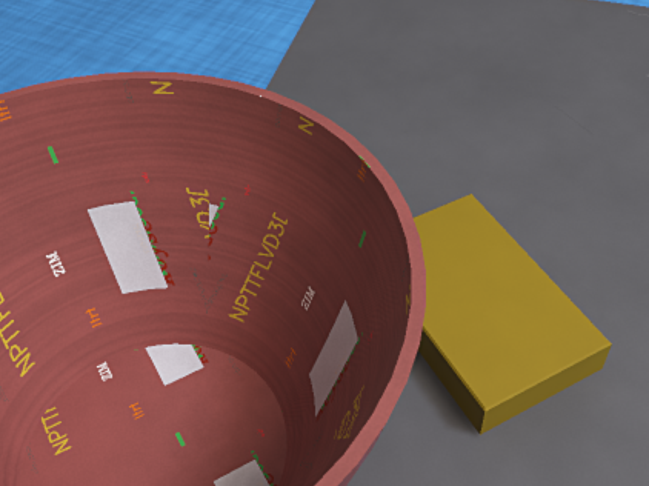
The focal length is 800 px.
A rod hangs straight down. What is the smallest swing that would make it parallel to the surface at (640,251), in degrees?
~90 deg

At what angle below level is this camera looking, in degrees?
~48 deg

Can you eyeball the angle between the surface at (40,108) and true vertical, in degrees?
~13 deg

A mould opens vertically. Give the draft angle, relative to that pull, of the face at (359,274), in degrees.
~21 deg

